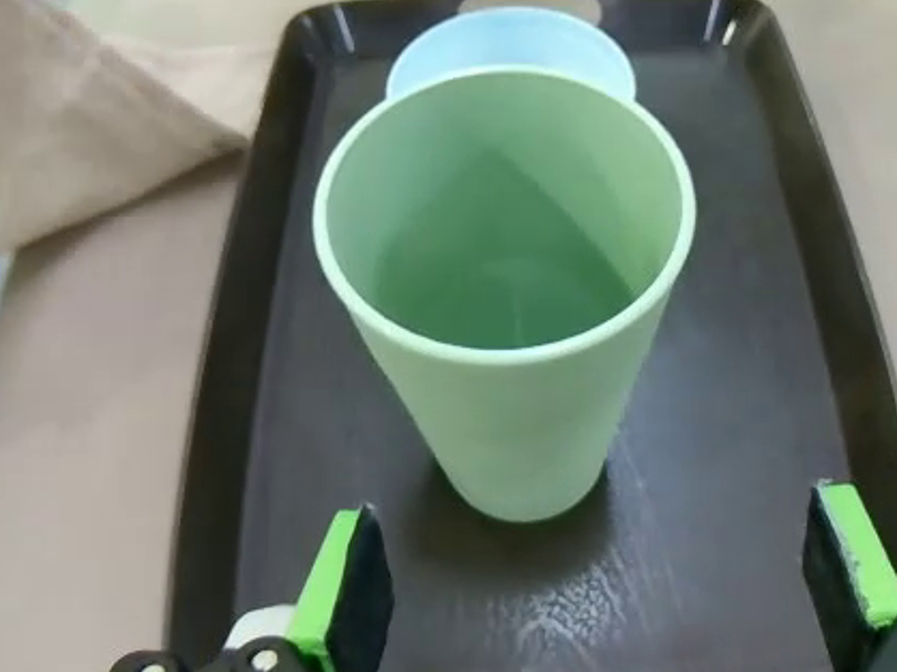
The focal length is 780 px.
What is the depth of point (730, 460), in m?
0.302
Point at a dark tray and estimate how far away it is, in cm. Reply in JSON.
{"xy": [659, 595], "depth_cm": 27.1}
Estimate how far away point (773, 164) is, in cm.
39.2
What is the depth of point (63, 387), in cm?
32.3
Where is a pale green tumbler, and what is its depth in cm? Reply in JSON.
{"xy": [507, 213], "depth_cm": 23.8}
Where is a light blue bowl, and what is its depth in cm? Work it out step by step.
Pixel: (492, 37)
Edges: (402, 52), (625, 54)
Size in pixels = sqrt((625 - 402)^2 + (54 - 52)^2) = 223 px
True size: about 10.6 cm
Depth = focal length * true size / size in pixels = 780 * 10.6 / 223 = 37.1 cm
